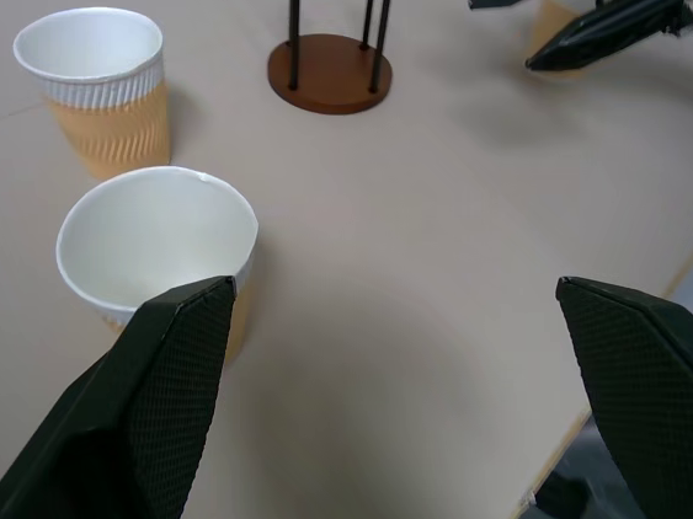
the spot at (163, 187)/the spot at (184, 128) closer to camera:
spot at (163, 187)
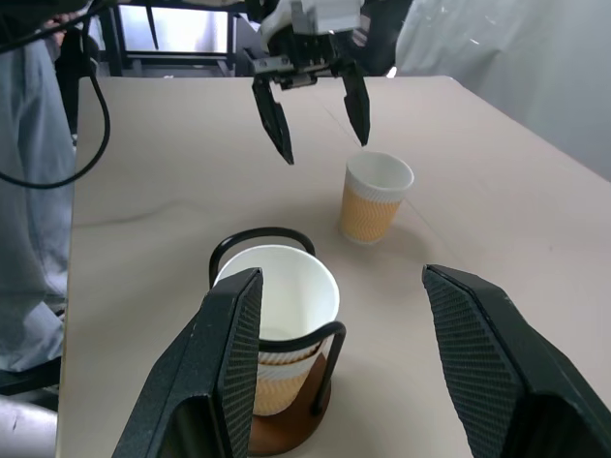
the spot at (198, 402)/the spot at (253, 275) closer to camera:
spot at (198, 402)
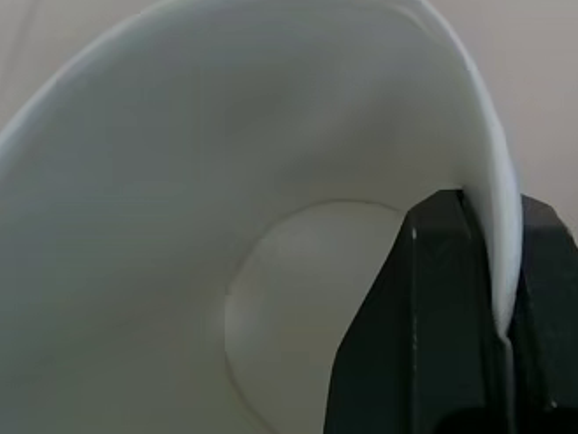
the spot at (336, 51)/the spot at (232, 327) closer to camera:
spot at (336, 51)
